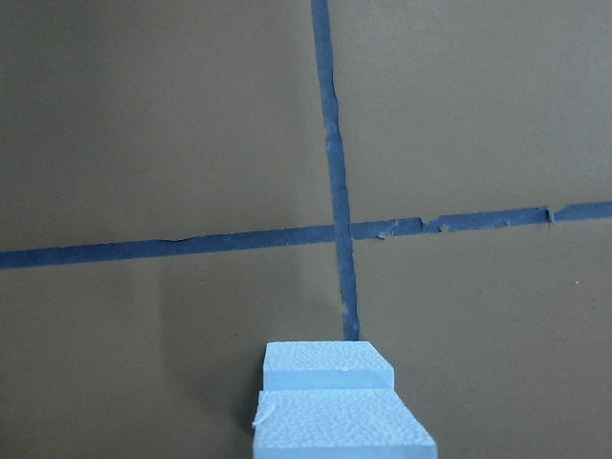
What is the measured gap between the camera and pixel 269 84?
257mm

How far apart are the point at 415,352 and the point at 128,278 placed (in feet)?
0.56

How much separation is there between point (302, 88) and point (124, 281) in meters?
0.15

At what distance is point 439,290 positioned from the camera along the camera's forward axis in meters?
0.26

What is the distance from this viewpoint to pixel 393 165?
0.26 meters

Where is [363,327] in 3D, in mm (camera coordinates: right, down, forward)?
(33, 55, 258)

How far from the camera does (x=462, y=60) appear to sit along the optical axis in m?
0.27

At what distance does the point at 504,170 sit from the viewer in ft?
0.87

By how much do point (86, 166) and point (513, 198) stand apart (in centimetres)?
24.8

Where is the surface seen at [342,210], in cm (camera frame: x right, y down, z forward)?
(2.1, -1.2, 25.9)

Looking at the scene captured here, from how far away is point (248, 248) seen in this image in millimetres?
254

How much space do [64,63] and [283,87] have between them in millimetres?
124

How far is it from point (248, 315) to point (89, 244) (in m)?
0.10

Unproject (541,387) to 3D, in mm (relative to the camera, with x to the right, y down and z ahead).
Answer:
(140, 93, 264)

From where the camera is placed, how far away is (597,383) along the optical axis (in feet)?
0.87

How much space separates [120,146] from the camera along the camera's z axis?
25.1 centimetres

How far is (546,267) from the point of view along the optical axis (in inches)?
10.48

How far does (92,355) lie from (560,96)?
0.31 meters
